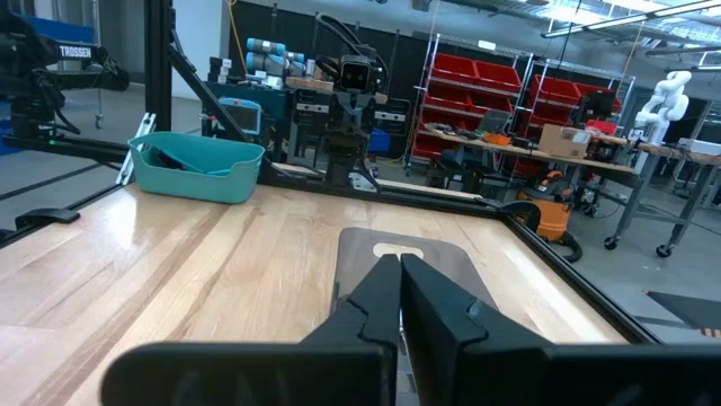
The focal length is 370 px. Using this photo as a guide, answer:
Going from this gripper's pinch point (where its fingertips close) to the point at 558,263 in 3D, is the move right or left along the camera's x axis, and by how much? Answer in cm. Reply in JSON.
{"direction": "right", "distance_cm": 30.7}

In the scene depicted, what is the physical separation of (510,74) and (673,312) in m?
2.56

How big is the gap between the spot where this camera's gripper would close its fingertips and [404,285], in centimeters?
1.9

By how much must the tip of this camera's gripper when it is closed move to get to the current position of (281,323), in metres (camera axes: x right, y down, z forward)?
(-0.090, 0.098, 0.249)

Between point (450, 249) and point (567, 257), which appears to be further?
point (567, 257)

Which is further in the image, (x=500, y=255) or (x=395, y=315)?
(x=500, y=255)

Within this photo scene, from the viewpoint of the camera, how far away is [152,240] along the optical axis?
458 millimetres

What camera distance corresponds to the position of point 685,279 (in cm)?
290.2

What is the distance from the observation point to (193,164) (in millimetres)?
664

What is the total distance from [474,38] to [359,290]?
5.08 meters

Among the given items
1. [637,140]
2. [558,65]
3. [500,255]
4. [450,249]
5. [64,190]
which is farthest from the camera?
[558,65]

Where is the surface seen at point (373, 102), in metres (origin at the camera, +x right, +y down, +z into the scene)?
(0.018, -0.160, 0.575)

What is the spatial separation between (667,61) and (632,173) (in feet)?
7.77

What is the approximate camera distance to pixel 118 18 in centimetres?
430.9

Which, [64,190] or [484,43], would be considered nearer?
[64,190]

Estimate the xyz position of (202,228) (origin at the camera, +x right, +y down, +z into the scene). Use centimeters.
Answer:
(-22.5, 3.4, 51.4)

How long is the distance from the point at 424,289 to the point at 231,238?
46.3 centimetres

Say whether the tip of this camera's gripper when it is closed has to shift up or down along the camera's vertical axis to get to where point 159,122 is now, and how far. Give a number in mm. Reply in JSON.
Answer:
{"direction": "up", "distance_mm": 172}

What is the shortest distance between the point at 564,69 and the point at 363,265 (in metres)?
4.71

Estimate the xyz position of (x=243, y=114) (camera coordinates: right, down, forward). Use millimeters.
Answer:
(-799, -605, 2469)

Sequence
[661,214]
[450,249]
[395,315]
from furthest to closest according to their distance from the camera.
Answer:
[661,214] → [450,249] → [395,315]

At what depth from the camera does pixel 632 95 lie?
4.38m

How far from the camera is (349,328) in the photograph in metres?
0.06

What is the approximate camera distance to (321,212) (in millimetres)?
648

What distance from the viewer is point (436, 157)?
349.8cm

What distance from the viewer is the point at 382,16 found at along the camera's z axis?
4367 millimetres

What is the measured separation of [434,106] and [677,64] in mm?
3268
